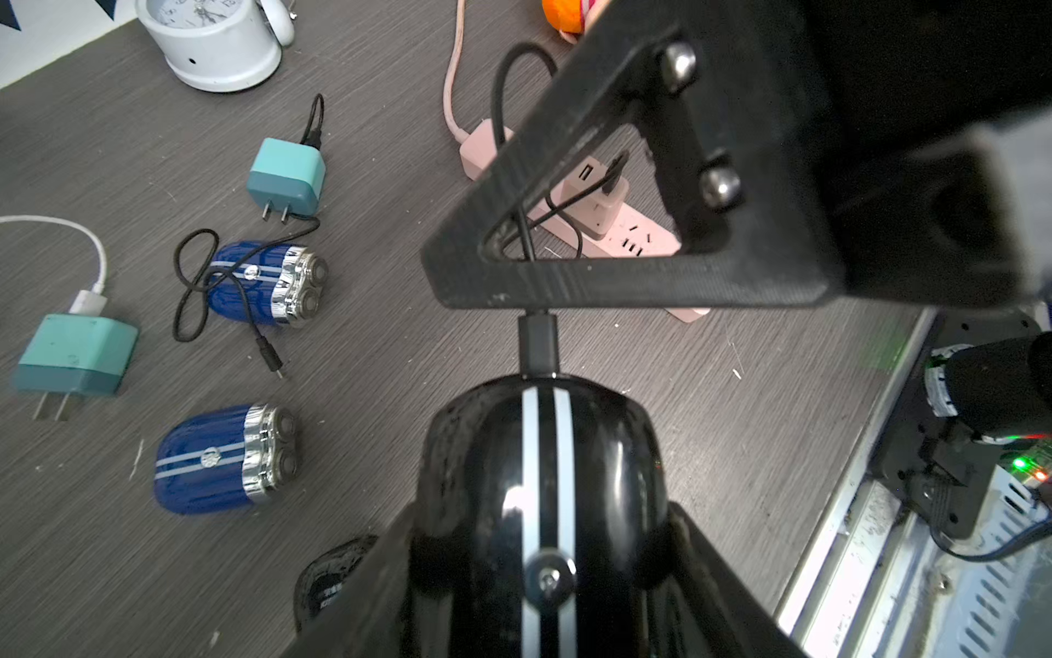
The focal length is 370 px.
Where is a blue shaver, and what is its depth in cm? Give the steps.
Location: (228, 460)
Opposite edges: (216, 411), (235, 507)
Size in pixels = sqrt((235 - 216)^2 + (507 - 411)^2) = 98 px
True size: about 5.5 cm
Distance from the camera = focal length * true size / size in pixels = 370 * 5.5 / 98 = 20.8 cm
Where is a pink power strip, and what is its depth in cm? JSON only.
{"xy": [637, 238], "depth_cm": 29.0}
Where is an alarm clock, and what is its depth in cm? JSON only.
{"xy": [221, 42], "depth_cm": 29.9}
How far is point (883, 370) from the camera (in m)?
0.300
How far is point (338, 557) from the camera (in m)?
0.210
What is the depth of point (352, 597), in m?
0.067
